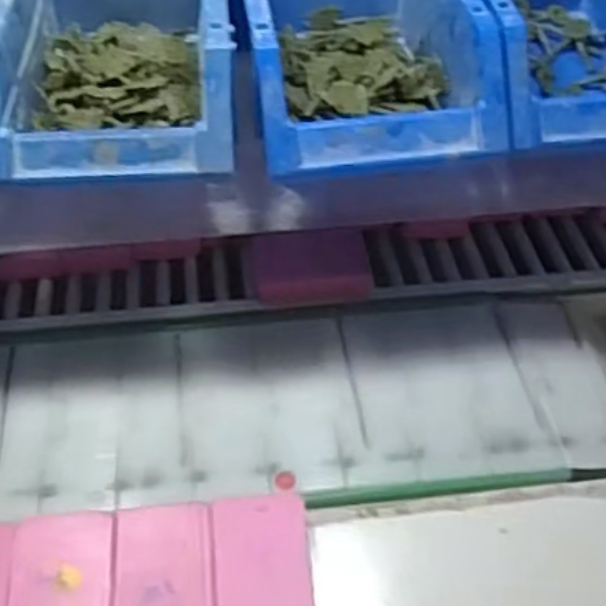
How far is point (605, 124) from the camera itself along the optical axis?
44.3 cm

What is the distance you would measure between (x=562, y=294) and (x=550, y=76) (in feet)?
0.45

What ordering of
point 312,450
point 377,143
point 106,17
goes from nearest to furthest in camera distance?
point 377,143
point 312,450
point 106,17

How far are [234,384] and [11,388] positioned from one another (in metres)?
0.12

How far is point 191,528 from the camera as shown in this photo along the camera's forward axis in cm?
43.0

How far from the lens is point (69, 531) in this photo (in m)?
0.42

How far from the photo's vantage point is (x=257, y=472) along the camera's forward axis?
18.23 inches

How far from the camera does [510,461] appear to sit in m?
0.48

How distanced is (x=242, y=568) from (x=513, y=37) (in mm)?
284

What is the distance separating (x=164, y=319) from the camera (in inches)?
21.04

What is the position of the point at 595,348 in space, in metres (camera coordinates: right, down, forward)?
(0.173, 0.025, 0.535)

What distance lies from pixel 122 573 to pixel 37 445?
9.2 cm

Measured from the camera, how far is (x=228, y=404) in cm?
48.9

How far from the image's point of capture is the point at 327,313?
535 millimetres

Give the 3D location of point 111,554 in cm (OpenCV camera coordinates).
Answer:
(-8.7, 11.3, 41.9)

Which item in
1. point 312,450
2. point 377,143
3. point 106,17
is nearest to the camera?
point 377,143

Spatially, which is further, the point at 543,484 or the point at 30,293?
the point at 30,293

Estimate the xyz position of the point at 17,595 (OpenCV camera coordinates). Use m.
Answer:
(-0.126, 0.127, 0.405)

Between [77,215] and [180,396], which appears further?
[180,396]

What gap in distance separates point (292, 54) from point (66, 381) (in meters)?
0.23

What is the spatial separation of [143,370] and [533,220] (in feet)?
0.93

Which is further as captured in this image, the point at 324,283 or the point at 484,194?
the point at 324,283

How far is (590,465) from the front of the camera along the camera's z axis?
0.48m
